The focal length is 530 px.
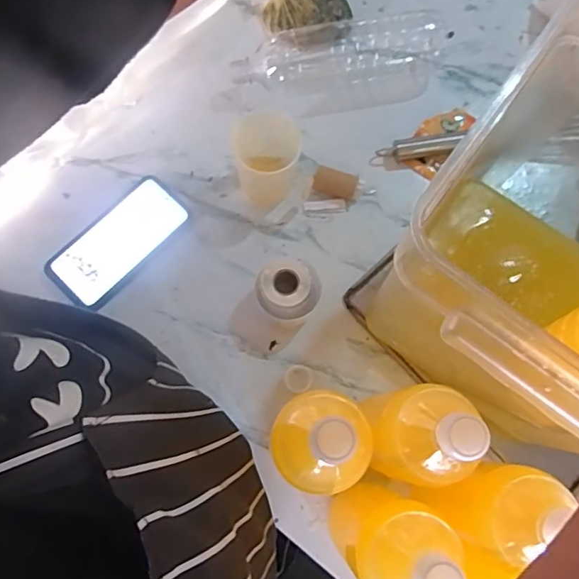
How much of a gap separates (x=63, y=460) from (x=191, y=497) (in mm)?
84

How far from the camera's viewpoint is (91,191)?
25.55 inches

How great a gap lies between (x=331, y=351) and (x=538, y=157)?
1.163 ft

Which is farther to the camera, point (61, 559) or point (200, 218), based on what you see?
point (200, 218)

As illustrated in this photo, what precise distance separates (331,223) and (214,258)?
0.479 feet

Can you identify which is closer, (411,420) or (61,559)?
(61,559)

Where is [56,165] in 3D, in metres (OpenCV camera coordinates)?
(-0.277, -0.147, 0.637)

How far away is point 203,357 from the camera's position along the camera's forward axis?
607 mm

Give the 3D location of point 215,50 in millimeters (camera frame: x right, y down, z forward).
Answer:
(-97, -312, 700)

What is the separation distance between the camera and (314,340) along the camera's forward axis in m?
0.611

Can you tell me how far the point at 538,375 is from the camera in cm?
35.0

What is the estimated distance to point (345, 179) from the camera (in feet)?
2.105

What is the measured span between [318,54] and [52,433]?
585 millimetres

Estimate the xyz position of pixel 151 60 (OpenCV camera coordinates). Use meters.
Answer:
(-0.180, -0.299, 0.700)

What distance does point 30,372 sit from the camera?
19.5 centimetres

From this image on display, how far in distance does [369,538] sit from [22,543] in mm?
265

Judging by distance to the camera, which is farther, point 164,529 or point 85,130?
point 85,130

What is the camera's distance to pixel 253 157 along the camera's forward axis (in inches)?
24.34

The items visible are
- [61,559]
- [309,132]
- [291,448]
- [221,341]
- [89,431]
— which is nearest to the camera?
[61,559]

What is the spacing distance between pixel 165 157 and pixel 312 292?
26.3 cm

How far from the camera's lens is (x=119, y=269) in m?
0.619

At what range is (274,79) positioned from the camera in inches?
26.11

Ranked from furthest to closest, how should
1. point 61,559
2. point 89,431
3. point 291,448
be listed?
point 291,448 → point 89,431 → point 61,559
